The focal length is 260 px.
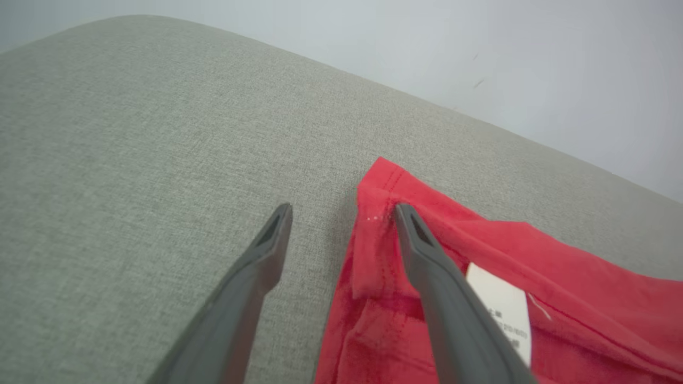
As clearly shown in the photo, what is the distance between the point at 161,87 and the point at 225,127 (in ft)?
0.217

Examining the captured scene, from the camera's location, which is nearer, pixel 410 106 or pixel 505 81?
pixel 410 106

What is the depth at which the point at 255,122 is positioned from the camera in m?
0.186

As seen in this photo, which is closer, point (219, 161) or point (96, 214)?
point (96, 214)

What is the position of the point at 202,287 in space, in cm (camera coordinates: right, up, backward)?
(-5.7, -4.4, -10.9)

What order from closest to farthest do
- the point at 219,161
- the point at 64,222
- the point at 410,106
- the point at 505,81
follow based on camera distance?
the point at 64,222 < the point at 219,161 < the point at 410,106 < the point at 505,81

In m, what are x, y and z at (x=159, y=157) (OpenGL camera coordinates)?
(-0.101, 0.016, -0.146)

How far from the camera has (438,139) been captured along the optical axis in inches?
9.40

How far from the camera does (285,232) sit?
9.6 centimetres

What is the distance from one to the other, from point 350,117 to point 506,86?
398 millimetres

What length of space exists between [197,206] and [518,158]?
291 mm

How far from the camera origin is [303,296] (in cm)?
11.6

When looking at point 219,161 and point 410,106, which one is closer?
point 219,161

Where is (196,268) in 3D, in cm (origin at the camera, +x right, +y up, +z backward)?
(-6.2, -3.7, -11.3)

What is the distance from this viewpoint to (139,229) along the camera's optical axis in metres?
0.118

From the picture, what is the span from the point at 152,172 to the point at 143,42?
179 mm

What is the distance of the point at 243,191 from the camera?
0.144 metres

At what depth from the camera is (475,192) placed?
0.640ft

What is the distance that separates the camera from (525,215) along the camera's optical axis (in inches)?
7.55

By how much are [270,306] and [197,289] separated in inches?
1.23

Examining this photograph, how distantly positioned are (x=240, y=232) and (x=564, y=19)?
0.555m

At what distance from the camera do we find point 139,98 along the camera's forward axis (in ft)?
0.580

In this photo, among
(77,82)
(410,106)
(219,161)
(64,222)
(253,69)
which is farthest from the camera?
(410,106)
